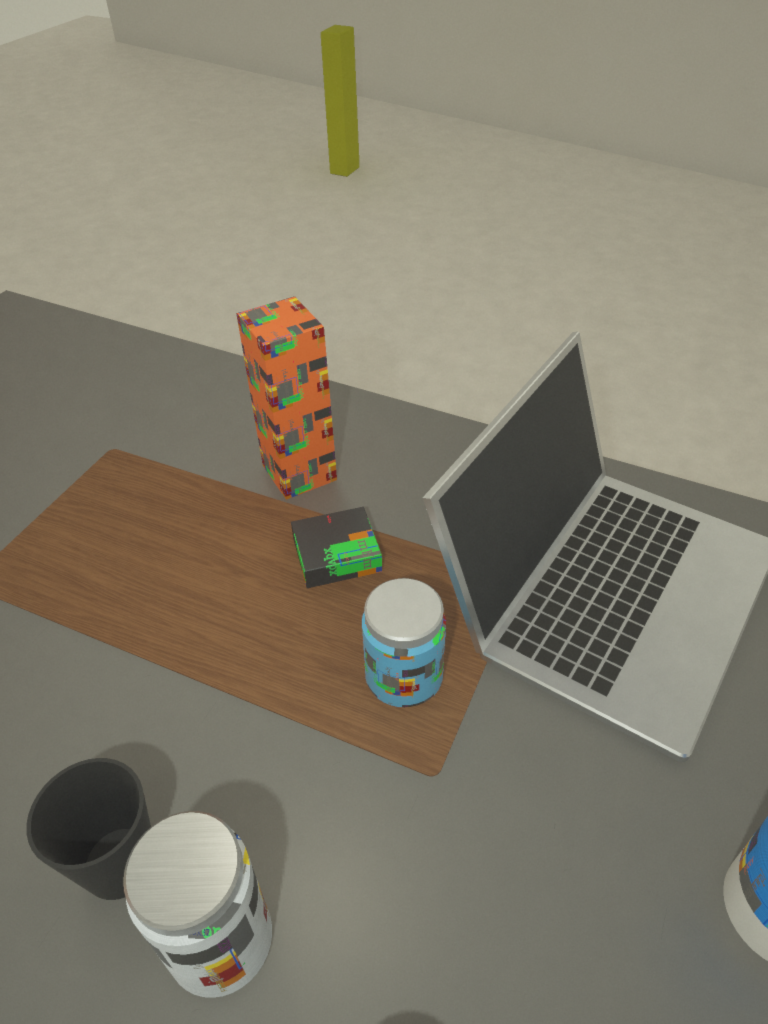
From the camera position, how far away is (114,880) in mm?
569

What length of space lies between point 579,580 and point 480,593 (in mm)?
136

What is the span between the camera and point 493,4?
3521 mm

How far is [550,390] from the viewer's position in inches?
30.96

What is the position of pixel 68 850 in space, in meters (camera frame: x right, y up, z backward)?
(-0.242, -0.260, -0.596)

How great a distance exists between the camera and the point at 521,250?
292.7 centimetres

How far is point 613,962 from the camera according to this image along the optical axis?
56.6 cm

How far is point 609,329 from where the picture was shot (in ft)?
8.294

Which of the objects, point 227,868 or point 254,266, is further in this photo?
point 254,266

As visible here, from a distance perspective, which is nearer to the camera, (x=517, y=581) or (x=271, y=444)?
(x=517, y=581)

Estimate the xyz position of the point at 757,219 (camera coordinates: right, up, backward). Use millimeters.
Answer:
(1476, 1156, -3071)

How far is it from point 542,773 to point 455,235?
8.846 ft

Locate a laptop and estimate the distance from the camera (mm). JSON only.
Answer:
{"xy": [591, 568], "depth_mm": 816}

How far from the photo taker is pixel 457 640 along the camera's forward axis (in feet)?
2.522

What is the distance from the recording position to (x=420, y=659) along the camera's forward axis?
66.1 cm

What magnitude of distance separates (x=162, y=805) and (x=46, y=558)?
1.105 feet

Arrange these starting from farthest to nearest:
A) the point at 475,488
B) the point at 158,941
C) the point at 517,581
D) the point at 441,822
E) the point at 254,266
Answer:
the point at 254,266 → the point at 517,581 → the point at 475,488 → the point at 441,822 → the point at 158,941

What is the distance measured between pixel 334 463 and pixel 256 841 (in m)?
0.436

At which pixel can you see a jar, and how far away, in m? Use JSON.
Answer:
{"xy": [198, 903], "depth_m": 0.466}
